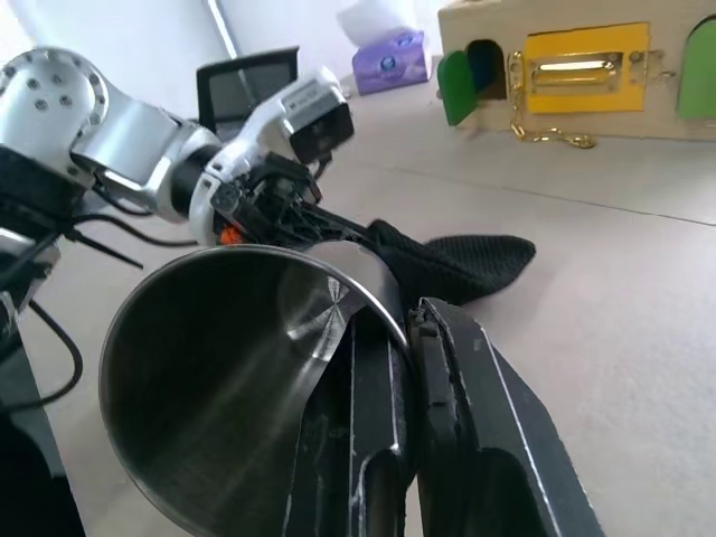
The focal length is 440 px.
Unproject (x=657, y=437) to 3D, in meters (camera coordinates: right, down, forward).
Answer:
(0.133, 0.074, 0.192)

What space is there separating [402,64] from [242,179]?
51.4 centimetres

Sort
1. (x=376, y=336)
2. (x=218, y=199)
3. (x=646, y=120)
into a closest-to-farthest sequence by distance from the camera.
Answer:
(x=376, y=336) < (x=218, y=199) < (x=646, y=120)

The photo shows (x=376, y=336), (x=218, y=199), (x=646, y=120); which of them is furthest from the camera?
(x=646, y=120)

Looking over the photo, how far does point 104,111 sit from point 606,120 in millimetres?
403

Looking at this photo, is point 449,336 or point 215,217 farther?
point 215,217

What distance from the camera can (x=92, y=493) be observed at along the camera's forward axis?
25.5 centimetres

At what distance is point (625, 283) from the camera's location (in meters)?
0.264

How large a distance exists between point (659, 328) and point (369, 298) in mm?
227

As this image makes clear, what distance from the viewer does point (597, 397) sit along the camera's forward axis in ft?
0.702

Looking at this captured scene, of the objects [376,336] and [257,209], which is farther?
[257,209]

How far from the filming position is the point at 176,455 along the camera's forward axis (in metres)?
0.096

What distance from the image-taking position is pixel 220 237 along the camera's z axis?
25.7cm

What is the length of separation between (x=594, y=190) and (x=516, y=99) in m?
0.141

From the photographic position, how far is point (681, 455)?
18.3 cm

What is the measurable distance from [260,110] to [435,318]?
0.223 meters

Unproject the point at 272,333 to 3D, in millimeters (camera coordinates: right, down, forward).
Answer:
(-25, 20, 136)

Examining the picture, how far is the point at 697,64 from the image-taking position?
0.323 metres

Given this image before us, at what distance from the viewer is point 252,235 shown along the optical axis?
0.249m

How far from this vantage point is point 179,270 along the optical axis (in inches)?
3.15

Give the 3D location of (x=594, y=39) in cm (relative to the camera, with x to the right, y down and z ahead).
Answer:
(20.0, -19.3, 36.3)

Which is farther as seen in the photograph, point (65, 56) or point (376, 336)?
point (65, 56)

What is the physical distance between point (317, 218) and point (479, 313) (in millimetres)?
118
